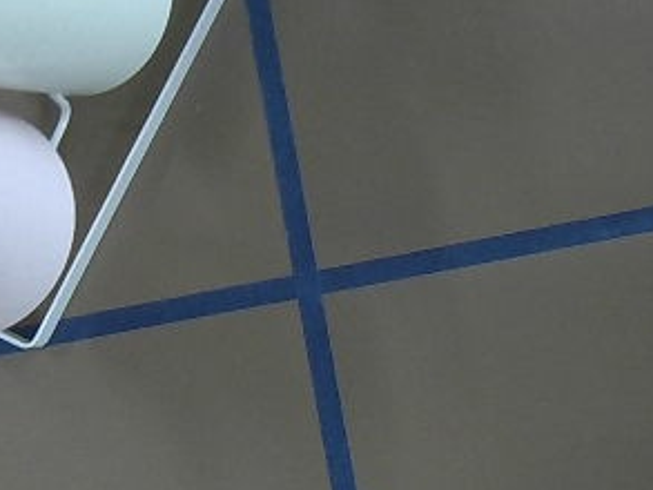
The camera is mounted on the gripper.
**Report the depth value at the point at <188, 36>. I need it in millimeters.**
around 428 mm

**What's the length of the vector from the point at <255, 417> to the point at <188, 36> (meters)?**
around 0.157 m

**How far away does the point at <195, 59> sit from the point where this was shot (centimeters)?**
around 42.9 cm

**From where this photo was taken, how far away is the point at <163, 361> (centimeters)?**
around 41.8 cm

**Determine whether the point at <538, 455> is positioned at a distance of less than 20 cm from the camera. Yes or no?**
no

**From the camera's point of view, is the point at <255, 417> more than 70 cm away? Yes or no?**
no

